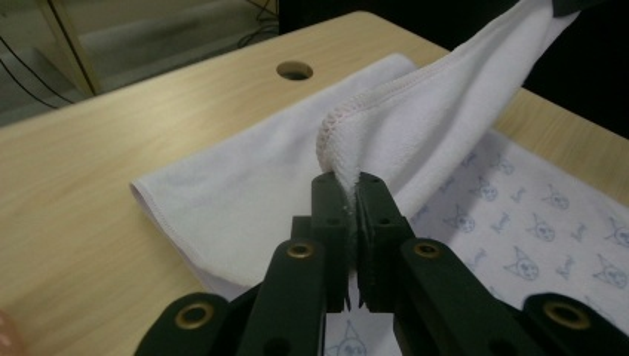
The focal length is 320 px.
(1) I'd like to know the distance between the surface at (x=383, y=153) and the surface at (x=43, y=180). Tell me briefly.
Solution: Looks like 29.4 cm.
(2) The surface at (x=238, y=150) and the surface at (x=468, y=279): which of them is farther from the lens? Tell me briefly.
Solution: It's the surface at (x=238, y=150).
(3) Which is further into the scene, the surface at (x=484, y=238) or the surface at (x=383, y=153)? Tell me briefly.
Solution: The surface at (x=484, y=238) is deeper.
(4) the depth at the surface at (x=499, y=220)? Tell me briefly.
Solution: About 30.4 cm.
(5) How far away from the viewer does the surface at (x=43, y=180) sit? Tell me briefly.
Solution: Close to 27.7 cm.
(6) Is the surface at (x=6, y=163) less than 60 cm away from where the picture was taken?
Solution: yes
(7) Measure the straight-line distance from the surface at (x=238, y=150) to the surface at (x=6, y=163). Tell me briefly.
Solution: About 20.2 cm.
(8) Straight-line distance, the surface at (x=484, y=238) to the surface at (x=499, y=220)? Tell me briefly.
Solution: Best guess: 3.1 cm.
